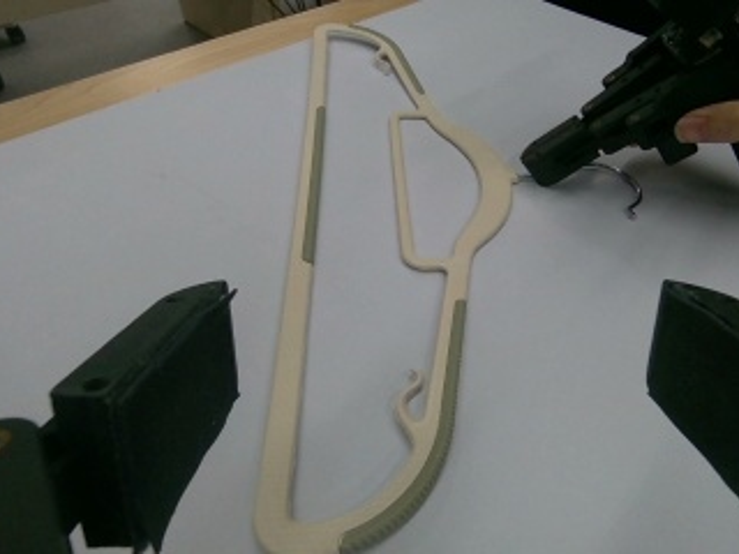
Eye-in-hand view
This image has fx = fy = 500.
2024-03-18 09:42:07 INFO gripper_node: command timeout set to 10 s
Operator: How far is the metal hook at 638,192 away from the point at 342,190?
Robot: 18.3 centimetres
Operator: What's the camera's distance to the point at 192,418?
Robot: 8.1 centimetres
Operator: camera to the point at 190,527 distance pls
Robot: 17.3 centimetres
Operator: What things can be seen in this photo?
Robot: A hanger, a table, black grippers, part of a finger
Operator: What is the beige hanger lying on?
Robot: A white tabletop
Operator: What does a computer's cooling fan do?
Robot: It moves air through the computer to carry heat away from its parts.
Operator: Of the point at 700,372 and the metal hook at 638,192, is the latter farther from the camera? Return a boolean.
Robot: True
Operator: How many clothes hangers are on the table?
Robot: One
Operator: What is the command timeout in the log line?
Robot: 10 s
